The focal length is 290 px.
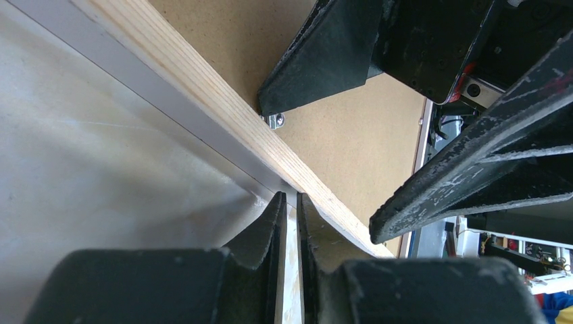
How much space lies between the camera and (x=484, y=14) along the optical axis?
0.111 m

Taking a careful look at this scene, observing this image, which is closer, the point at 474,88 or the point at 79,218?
the point at 79,218

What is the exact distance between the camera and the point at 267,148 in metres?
0.121

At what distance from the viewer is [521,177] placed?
0.335 feet

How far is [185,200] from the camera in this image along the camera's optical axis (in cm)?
11.4

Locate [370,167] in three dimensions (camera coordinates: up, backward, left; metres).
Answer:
(-0.005, -0.271, -0.073)

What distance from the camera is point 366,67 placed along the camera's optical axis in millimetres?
148

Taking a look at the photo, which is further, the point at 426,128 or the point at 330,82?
the point at 426,128

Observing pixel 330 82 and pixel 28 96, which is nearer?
pixel 28 96

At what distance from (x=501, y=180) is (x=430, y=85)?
5.8cm

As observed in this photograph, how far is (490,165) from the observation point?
0.290 feet

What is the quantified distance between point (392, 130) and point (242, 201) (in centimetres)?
23.0

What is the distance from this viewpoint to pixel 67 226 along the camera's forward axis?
0.082m

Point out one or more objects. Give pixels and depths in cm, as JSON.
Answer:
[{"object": "rail", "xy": [203, 88], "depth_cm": 9.2}]

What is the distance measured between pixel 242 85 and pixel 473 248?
48.91 inches

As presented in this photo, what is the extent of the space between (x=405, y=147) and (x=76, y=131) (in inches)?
14.15

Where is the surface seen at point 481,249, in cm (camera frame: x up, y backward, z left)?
(-33.0, -109.0, -71.7)

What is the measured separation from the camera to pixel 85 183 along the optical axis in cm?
8.5
